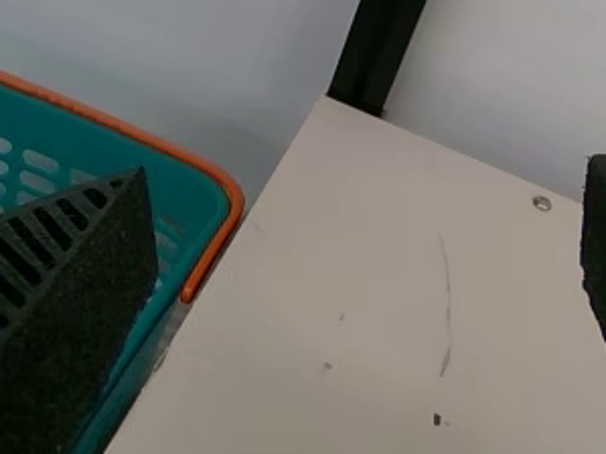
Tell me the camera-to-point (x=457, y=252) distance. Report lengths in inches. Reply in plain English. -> Along the camera's viewing axis, point (x=457, y=252) is 18.2 inches out.
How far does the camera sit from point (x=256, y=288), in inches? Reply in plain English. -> Seen from the camera, point (x=256, y=288) lies at a depth of 16.0 inches.
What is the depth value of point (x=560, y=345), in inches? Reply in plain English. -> Point (x=560, y=345) appears at a camera distance of 17.0 inches.
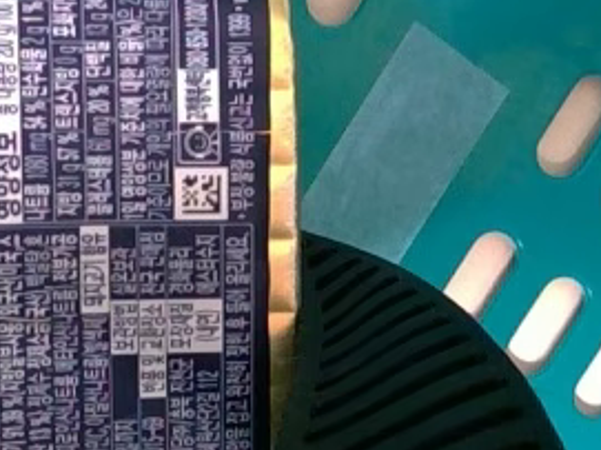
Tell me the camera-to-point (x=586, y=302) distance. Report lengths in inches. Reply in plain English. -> Along the camera's viewing axis, point (x=586, y=302) is 7.6 inches out.
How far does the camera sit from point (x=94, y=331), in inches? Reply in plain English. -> Seen from the camera, point (x=94, y=331) lies at a depth of 4.1 inches.
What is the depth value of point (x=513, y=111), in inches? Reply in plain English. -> Point (x=513, y=111) appears at a camera distance of 7.3 inches.
